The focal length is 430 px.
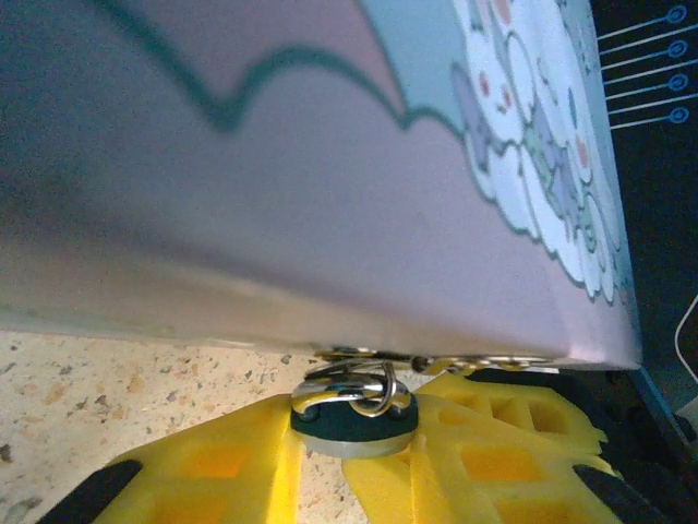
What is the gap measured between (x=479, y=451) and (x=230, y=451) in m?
0.04

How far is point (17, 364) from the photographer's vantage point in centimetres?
8.2

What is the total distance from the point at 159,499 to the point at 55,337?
48 mm

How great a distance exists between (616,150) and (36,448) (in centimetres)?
62.6

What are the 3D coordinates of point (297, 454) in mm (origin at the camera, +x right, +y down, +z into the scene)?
(-10, 39, 85)

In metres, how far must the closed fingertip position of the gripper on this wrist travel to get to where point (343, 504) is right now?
0.08

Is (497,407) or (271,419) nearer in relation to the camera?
(271,419)

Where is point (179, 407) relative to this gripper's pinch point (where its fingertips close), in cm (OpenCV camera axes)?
(-4.4, 0.3, 1.4)

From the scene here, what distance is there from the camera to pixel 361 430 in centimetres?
7.7

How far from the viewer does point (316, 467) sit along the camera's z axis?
0.476ft

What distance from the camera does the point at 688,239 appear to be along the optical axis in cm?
50.0

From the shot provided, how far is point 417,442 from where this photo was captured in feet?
0.25

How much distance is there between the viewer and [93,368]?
0.302 ft

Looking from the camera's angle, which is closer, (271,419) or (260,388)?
(271,419)

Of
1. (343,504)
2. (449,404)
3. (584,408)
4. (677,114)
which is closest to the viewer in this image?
(449,404)

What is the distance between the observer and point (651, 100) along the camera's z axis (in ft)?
1.64

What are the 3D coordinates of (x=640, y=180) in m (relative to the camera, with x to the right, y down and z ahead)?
(0.361, -0.100, 0.520)

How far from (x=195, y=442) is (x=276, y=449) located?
1.4cm

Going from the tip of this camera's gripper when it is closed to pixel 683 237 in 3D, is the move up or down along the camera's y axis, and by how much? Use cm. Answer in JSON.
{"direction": "up", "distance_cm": 6.3}

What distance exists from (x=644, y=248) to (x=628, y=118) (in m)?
0.16

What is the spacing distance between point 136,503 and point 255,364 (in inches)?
2.83

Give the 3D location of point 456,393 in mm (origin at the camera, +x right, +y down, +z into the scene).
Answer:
(31, 38, 122)

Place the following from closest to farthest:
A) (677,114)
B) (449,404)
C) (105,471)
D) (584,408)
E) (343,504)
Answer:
(105,471) < (449,404) < (584,408) < (343,504) < (677,114)

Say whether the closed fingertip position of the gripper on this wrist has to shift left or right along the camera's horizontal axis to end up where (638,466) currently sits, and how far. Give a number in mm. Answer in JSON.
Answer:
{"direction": "right", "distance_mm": 75}

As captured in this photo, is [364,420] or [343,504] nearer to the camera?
[364,420]

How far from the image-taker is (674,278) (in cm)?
51.5

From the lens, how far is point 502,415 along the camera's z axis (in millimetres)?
121
